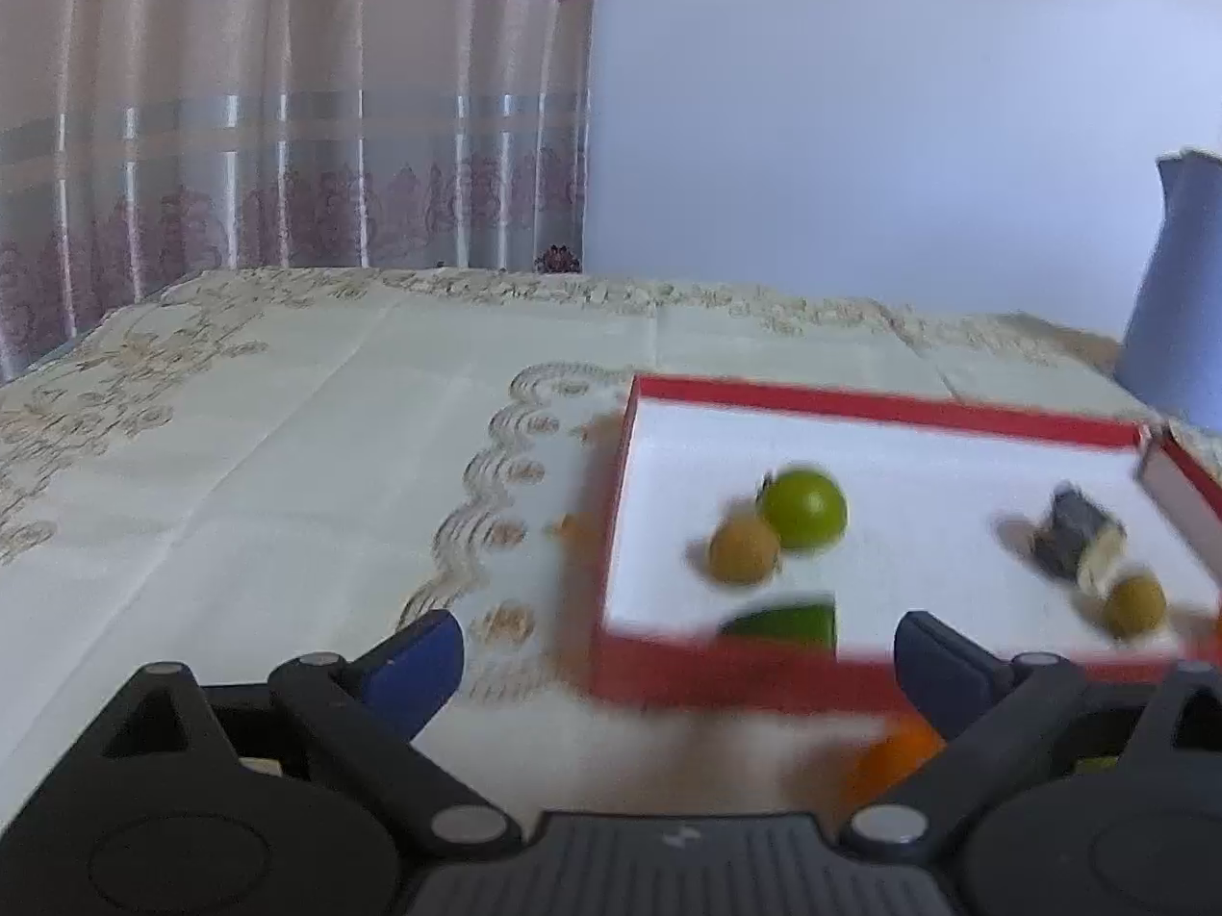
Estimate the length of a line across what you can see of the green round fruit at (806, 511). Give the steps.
Physical span ≈ 3.5 cm
Edge pixels: (779, 472), (829, 544)
Apparent span = √((829 - 779)² + (544 - 472)²) = 88 px
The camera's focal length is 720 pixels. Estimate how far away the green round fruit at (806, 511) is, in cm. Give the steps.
Distance from the camera = focal length × physical span / apparent span = 720 × 3.5 / 88 = 28.6 cm
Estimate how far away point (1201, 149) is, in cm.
44.8
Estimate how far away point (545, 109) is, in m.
1.211
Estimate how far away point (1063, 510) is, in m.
0.286
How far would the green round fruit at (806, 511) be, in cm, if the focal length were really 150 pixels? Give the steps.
Distance from the camera = focal length × physical span / apparent span = 150 × 3.5 / 88 = 6.0 cm
